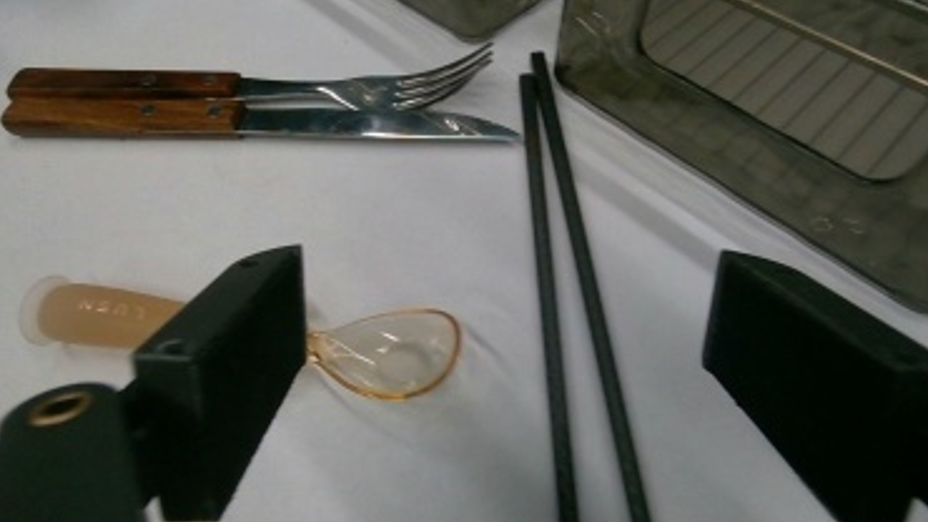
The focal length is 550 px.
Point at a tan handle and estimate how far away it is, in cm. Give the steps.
Position in the image: (38, 116)
Edge pixels: (3, 117), (242, 117)
Apparent span = 242 - 3 = 239 px
Real span ≈ 9.6 cm
Depth = focal length × real span / apparent span = 550 × 9.6 / 239 = 22.1 cm
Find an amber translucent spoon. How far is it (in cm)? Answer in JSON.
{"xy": [387, 355], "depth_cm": 15.8}
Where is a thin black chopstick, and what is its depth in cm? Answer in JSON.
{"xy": [545, 91], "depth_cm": 20.9}
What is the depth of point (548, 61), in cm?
22.6
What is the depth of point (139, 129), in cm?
20.9
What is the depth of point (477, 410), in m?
0.15
